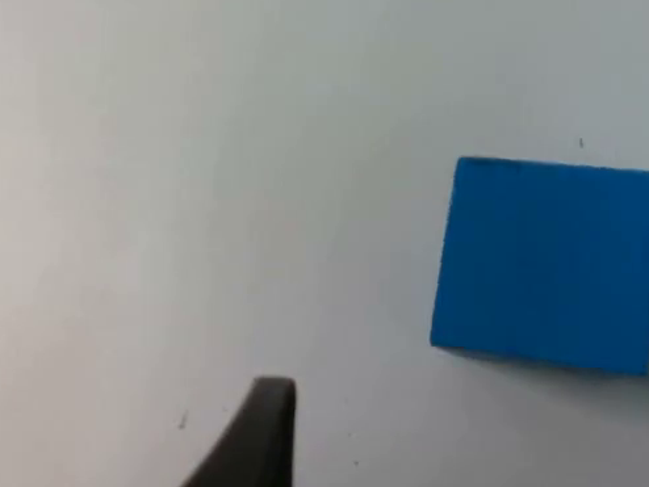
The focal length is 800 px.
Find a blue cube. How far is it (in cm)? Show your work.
Location: (547, 278)
Edges: (538, 360), (562, 164)
Size in pixels = √((562 - 538)² + (360 - 164)²) = 197 px
Physical size ≈ 4.7 cm
Distance from the camera = focal length · physical size / size in pixels = 800 · 4.7 / 197 = 19.1 cm
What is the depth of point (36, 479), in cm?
26.1
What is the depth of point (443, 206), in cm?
25.1
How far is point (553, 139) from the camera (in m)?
0.248
